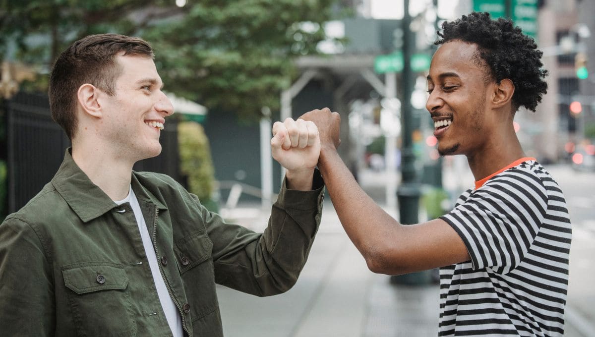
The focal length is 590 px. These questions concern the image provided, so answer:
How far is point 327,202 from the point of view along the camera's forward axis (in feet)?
68.5

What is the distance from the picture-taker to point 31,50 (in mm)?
9391

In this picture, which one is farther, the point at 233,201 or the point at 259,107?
the point at 233,201

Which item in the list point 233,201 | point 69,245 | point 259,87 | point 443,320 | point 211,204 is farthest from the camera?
point 233,201

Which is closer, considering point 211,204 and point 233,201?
point 211,204

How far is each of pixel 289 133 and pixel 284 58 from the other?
721cm

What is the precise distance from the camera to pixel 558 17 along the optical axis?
74250 mm

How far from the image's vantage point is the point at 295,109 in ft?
71.6

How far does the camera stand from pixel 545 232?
5.91 ft

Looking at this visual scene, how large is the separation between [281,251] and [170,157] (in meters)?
8.60

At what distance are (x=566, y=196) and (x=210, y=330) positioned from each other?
2648 cm

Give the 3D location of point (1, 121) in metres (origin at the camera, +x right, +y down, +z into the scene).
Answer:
(-3.83, -0.61, 7.66)

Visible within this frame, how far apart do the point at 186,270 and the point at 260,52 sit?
694 cm

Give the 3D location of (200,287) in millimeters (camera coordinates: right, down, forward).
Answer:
(-341, 418, 2084)

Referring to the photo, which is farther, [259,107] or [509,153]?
[259,107]

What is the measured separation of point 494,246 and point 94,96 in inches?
52.2

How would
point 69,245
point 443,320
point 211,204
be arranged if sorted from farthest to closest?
point 211,204 → point 443,320 → point 69,245

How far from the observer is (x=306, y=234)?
2.17 m

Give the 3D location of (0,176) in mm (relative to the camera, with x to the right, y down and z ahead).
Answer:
(-4794, 124, 9570)

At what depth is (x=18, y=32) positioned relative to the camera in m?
8.88

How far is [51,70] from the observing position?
1.95 m

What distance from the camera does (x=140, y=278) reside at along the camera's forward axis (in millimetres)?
1815

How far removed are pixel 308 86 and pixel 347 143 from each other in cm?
629
